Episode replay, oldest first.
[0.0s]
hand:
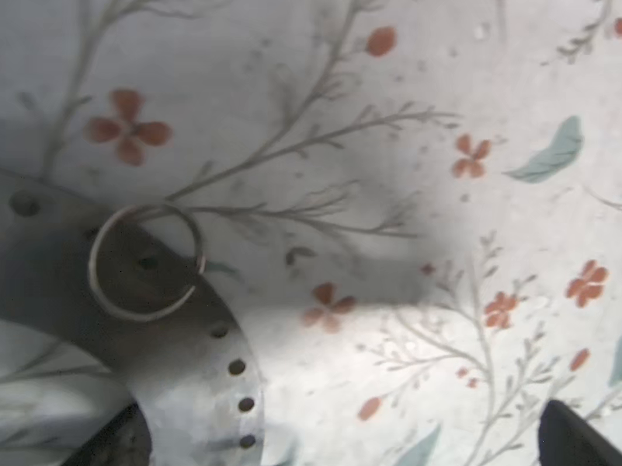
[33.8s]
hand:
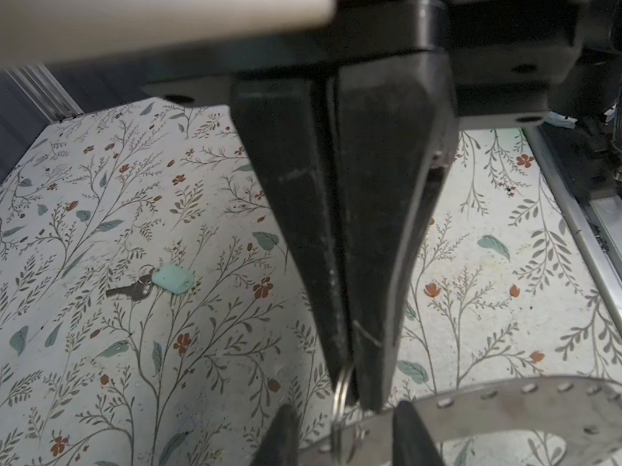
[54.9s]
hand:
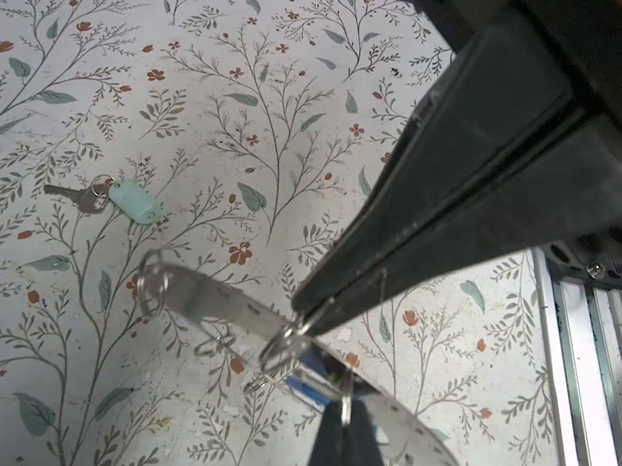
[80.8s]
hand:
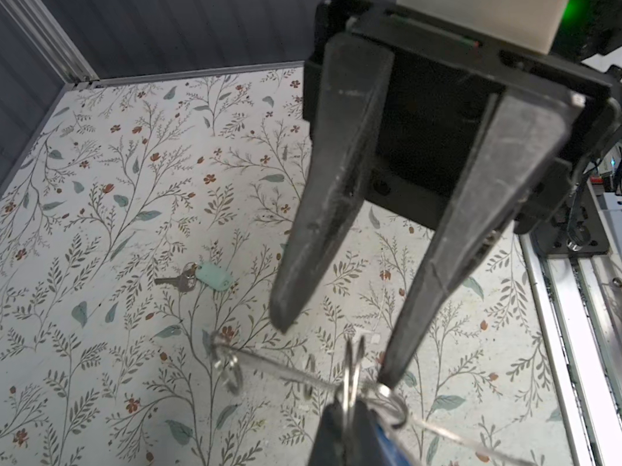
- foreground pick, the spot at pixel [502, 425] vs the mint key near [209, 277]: the spot at pixel [502, 425]
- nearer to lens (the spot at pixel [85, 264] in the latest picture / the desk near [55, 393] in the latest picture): the desk near [55, 393] in the latest picture
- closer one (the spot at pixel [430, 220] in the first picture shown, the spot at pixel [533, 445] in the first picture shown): the spot at pixel [430, 220] in the first picture shown
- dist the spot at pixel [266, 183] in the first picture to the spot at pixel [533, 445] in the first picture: 14 cm
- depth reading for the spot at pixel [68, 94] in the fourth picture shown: 71 cm
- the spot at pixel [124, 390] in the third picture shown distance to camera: 28 cm
